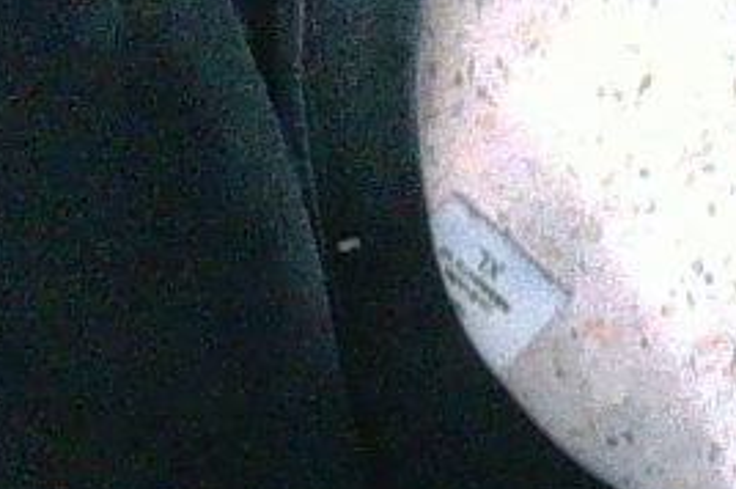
How wide is the small white rectangular tag located at 498,278 where the fingers would close on it, in meters? Tell me briefly.
roughly 0.016 m
What is the longest dimension of the small white rectangular tag located at 498,278, in meters? Tell me briefly.
It's about 0.028 m long.
Quick one: depth of the small white rectangular tag located at 498,278, in meters? Tell me briefly.
It's roughly 0.204 m from the lens.
How far is the curved neckline located at 405,421 from me, looking through this camera, in meters? Tell me briefly.
Maybe 0.207 m.
